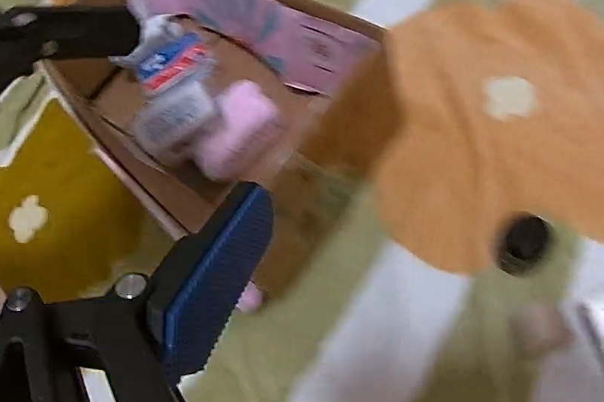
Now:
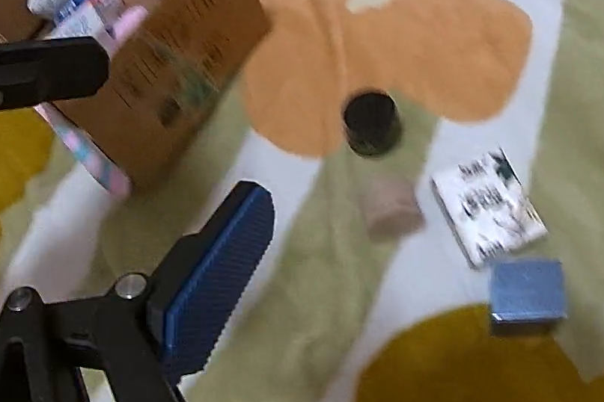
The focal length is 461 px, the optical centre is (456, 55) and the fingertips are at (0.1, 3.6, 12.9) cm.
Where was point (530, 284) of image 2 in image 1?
out of view
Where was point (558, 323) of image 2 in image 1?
out of view
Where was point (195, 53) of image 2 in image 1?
[339, 164]
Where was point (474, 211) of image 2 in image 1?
out of view
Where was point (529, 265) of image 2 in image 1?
out of view
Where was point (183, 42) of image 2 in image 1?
[332, 158]
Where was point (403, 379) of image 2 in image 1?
out of view
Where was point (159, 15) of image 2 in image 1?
[315, 137]
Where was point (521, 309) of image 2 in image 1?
out of view
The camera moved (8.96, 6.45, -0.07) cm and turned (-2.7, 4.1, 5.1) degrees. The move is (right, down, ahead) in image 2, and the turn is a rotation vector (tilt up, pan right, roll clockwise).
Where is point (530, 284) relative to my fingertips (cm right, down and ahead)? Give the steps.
In image 1: out of view, so can't triangulate
Depth by eye ≈ 20.7 cm
Right of the camera ≈ 3.7 cm
Down from the camera ≈ 11.4 cm
From the fingertips = (right, down, depth) − fingertips = (3.7, 11.4, 20.7) − (0.1, 3.6, 12.9) = (3.6, 7.8, 7.8) cm
Would the fingertips close on that exact spot? no
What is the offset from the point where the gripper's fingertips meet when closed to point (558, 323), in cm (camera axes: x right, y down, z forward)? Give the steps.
In image 1: out of view, so can't triangulate
Depth by eye ≈ 20.0 cm
Right of the camera ≈ 5.2 cm
Down from the camera ≈ 13.6 cm
From the fingertips = (right, down, depth) − fingertips = (5.2, 13.6, 20.0) − (0.1, 3.6, 12.9) = (5.1, 10.0, 7.1) cm
Would the fingertips close on that exact spot? no
